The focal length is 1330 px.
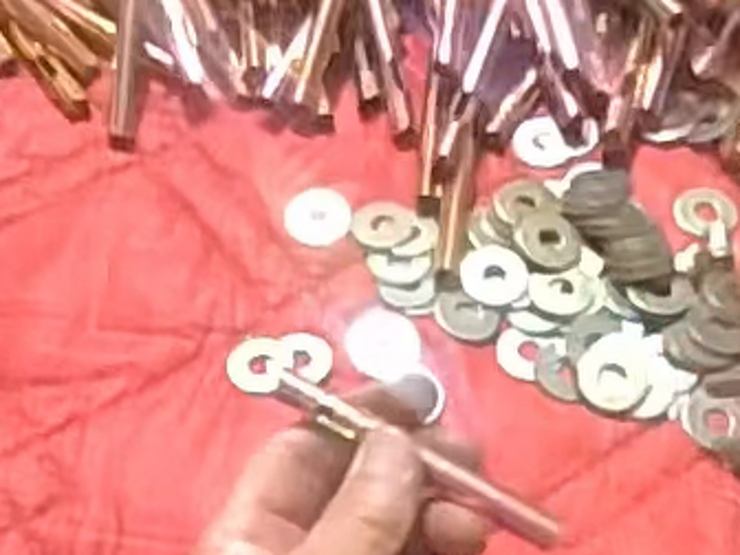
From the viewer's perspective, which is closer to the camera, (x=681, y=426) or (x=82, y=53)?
(x=681, y=426)

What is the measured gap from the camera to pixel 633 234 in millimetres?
461

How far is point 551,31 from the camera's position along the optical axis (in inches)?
19.49

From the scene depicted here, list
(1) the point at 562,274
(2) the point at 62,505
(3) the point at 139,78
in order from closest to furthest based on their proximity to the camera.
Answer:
(2) the point at 62,505 < (1) the point at 562,274 < (3) the point at 139,78

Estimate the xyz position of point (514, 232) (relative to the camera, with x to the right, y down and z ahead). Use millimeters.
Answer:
(50, -16, 462)

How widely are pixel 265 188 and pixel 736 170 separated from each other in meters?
0.170

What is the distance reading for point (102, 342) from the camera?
445mm

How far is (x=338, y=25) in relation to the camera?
19.95 inches

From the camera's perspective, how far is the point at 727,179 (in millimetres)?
484

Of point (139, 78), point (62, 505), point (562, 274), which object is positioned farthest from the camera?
point (139, 78)

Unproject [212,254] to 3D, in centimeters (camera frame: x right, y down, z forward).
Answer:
(-5.6, -0.8, 46.7)

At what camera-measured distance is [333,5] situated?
503mm

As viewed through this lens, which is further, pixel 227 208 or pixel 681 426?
pixel 227 208

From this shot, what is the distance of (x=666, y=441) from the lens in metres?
0.424

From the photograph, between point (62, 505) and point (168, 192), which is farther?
point (168, 192)

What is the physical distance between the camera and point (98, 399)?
1.415ft

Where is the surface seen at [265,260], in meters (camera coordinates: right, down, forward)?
(-0.037, -0.006, 0.467)

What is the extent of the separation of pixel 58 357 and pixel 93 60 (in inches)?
5.16

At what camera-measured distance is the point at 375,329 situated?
43.6 cm

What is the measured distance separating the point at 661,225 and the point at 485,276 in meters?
0.067

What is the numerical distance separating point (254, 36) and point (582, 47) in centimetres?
12.4

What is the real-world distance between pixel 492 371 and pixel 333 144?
11.1cm

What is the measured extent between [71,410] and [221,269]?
0.073 meters
